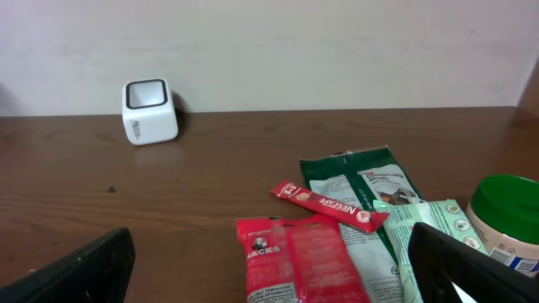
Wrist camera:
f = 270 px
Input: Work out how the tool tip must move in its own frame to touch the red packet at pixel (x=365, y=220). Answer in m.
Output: Using the gripper's own axes, the move from the fingertips to the red packet at pixel (x=365, y=220) is 0.103 m to the right, 0.114 m down and 0.158 m forward.
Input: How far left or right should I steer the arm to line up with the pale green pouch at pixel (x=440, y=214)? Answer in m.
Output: Approximately 0.171 m to the right.
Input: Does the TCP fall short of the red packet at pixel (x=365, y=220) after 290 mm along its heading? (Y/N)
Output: N
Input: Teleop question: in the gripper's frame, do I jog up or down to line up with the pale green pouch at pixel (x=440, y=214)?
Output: In the gripper frame, pointing straight at the pale green pouch at pixel (x=440, y=214) requires the gripper to move down.
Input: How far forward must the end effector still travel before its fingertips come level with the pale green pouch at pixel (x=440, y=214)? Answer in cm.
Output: The pale green pouch at pixel (x=440, y=214) is 14.7 cm ahead.
